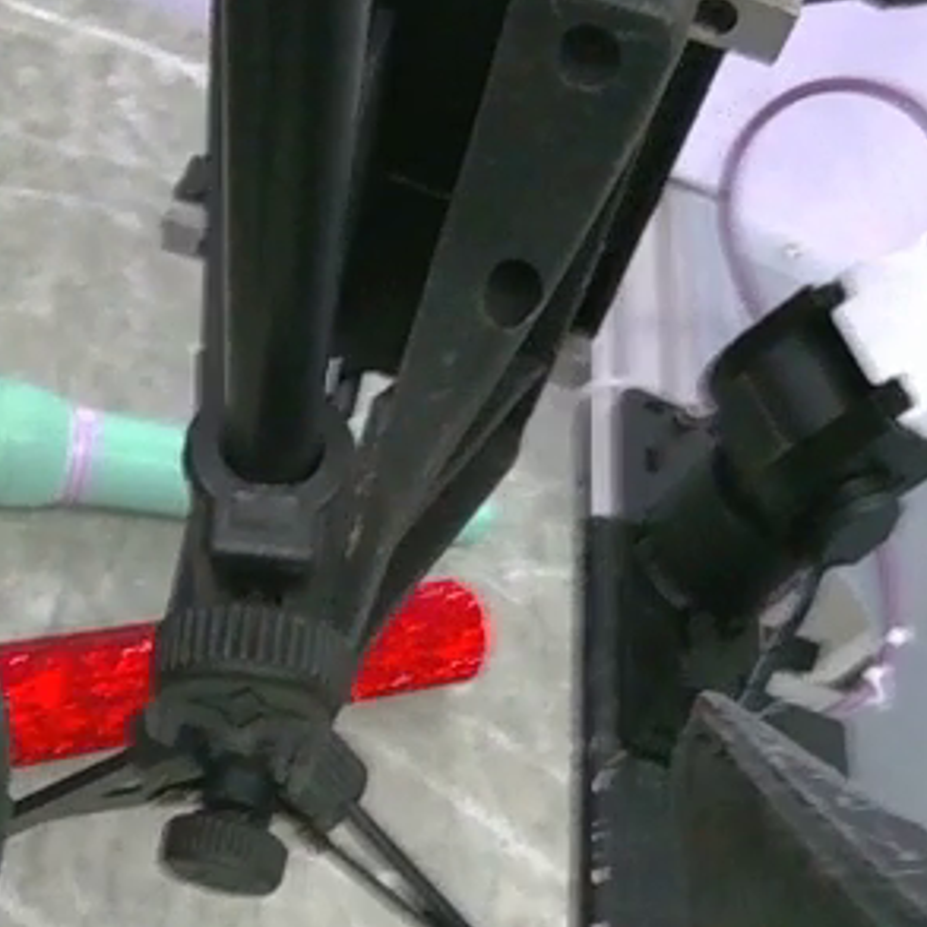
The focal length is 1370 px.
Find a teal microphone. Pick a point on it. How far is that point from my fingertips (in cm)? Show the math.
Where the fingertips would meet: at (342, 713), depth ≈ 14.9 cm
Teal microphone: at (14, 444), depth ≈ 46.1 cm
Ahead = object depth - fingertip depth = 46.1 - 14.9 = 31.2 cm
Right of the fingertips ≈ -12.3 cm
Down from the fingertips ≈ -5.4 cm
Total distance = sqrt(ahead^2 + right^2 + down^2) = sqrt(31.2^2 + (-12.3)^2 + (-5.4)^2) = 34.0 cm
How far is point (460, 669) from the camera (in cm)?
49.7
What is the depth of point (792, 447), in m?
0.497
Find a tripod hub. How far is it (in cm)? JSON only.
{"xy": [235, 700], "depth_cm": 14.9}
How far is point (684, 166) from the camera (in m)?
0.784
